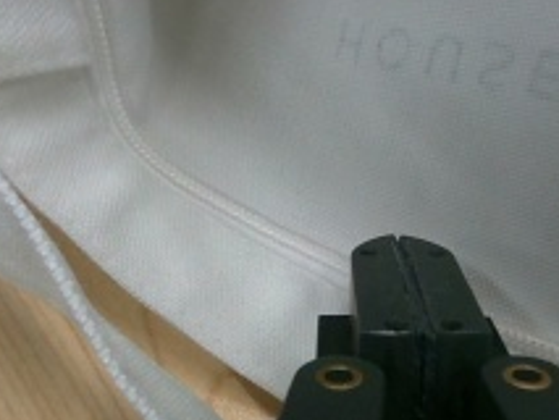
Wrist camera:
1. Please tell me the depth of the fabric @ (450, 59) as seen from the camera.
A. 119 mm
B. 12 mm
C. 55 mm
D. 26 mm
A. 119 mm
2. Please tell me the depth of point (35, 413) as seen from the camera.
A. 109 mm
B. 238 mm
A. 109 mm
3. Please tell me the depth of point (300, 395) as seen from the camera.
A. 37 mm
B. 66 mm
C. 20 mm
B. 66 mm
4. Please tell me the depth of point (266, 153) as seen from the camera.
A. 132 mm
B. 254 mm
A. 132 mm
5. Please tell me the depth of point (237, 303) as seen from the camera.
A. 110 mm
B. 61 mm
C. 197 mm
A. 110 mm
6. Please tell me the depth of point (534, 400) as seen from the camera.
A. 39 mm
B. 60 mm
B. 60 mm
